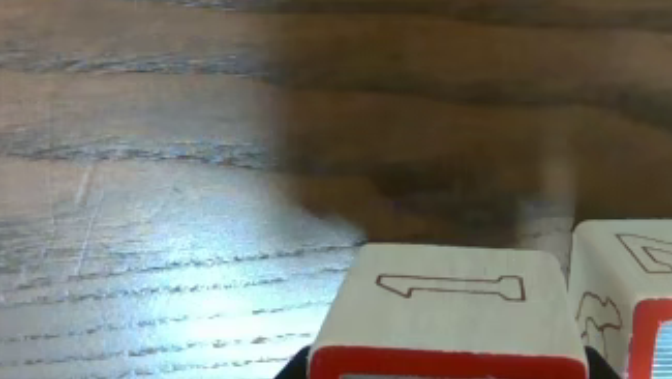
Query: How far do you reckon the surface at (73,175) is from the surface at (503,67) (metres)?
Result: Around 0.074 m
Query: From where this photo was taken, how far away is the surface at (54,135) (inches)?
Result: Around 4.7 in
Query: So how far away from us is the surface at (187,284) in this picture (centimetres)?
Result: Around 12.6 cm
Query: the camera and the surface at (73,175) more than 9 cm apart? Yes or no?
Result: Yes
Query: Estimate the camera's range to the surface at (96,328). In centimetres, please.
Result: Around 12.9 cm
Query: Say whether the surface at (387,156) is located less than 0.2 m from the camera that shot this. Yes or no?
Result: Yes
